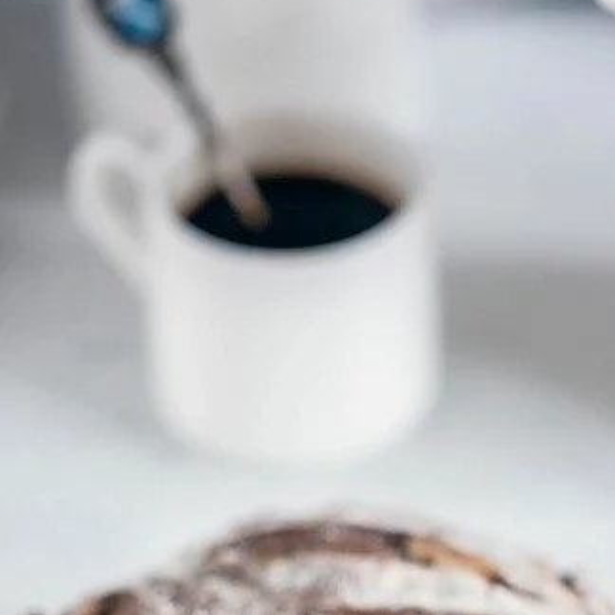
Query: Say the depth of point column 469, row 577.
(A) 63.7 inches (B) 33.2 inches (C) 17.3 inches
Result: B
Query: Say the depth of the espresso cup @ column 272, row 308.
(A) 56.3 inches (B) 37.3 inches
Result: B
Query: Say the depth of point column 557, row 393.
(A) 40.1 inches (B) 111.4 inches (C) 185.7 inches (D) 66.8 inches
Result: A
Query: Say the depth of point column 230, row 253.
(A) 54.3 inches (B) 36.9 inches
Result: B
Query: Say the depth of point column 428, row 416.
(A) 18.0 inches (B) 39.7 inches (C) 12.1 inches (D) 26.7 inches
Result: B
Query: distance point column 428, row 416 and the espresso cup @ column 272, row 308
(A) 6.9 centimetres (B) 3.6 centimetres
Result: A
